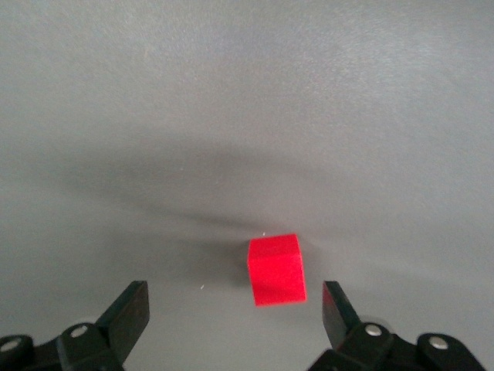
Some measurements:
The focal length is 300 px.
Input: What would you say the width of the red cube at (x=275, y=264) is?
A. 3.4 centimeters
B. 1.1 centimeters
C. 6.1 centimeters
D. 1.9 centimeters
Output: A.
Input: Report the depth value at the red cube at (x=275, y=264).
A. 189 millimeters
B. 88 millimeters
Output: A.
